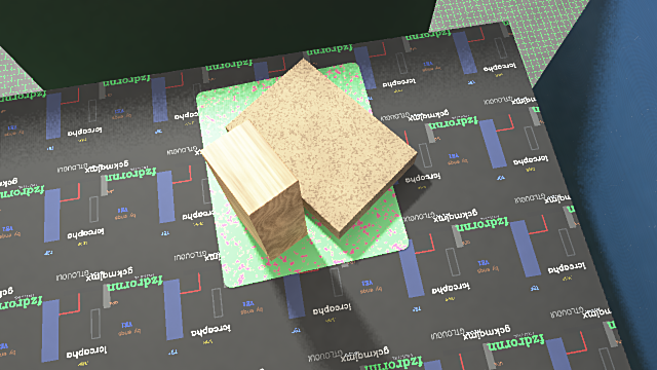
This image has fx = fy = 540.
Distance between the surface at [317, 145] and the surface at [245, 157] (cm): 22
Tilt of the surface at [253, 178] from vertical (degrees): 90
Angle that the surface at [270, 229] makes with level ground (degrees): 90
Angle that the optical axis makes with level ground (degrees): 69
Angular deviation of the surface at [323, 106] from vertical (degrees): 90
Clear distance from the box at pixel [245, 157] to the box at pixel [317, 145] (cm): 1
